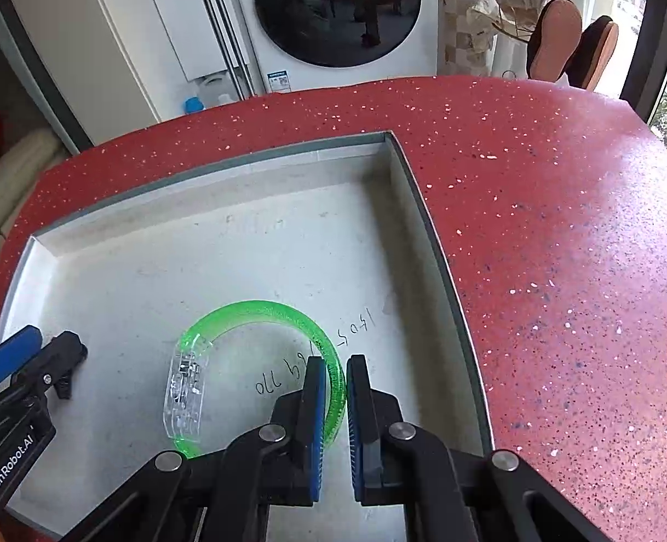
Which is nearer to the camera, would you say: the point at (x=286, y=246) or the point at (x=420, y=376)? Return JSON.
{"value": "point at (x=420, y=376)"}
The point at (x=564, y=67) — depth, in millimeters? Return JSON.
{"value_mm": 528}
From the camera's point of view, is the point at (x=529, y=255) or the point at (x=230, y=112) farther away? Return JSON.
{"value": "point at (x=230, y=112)"}
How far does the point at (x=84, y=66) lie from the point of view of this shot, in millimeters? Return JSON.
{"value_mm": 587}
